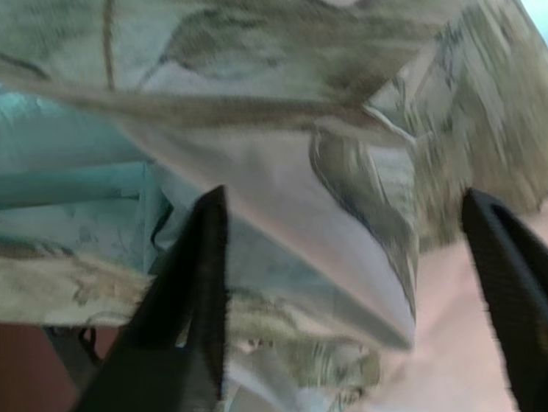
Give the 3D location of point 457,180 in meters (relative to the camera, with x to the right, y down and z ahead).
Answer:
(0.090, -0.012, 0.226)

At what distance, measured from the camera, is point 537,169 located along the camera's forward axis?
206 mm

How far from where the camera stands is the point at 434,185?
0.230 m

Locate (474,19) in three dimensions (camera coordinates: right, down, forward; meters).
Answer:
(0.089, -0.083, 0.205)

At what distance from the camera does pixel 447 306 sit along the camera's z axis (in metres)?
0.245

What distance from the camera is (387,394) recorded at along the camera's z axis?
0.305m

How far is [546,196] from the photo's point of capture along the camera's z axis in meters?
0.203

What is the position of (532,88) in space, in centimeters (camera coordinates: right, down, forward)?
(11.6, -5.3, 20.4)

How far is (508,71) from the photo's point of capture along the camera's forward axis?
8.16 inches

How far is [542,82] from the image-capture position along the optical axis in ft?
0.662

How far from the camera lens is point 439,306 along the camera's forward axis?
248mm

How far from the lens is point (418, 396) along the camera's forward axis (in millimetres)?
285
